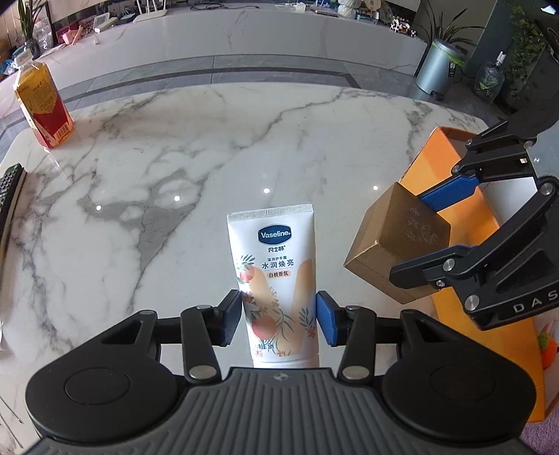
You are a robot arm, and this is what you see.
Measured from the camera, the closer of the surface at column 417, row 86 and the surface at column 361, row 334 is the surface at column 361, row 334.
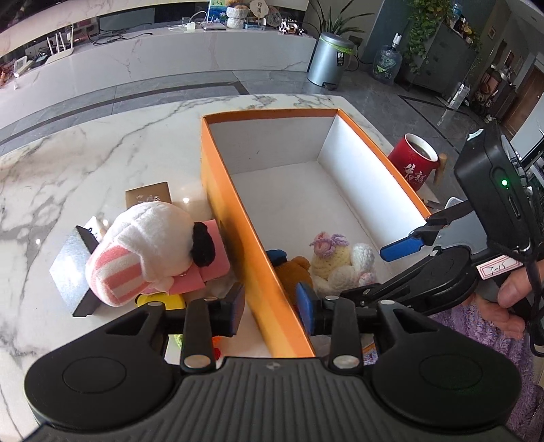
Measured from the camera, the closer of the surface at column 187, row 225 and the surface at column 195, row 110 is the surface at column 187, row 225.
